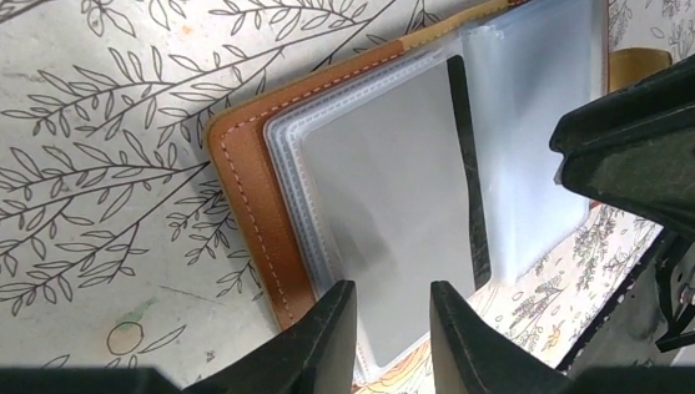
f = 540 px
<question>What's the 3D distance the spot at pixel (597, 341) to the spot at pixel (598, 312)?
Options: 3cm | 2cm</question>
<answer>2cm</answer>
<question>depth of the spot at pixel (589, 327)
Options: 27cm | 43cm</question>
<answer>27cm</answer>
<question>Does the spot at pixel (597, 341) sit beyond the 44cm mark from the camera?
Options: No | Yes</question>
<answer>No</answer>
<question>What distance separates the spot at pixel (598, 312) from the camera?
Options: 27cm | 11cm | 7cm | 18cm</question>
<answer>27cm</answer>
<question>Which of the spot at pixel (221, 309) or the spot at pixel (121, 134) is the shorter distance from the camera?
Options: the spot at pixel (121, 134) | the spot at pixel (221, 309)</question>
<answer>the spot at pixel (121, 134)</answer>
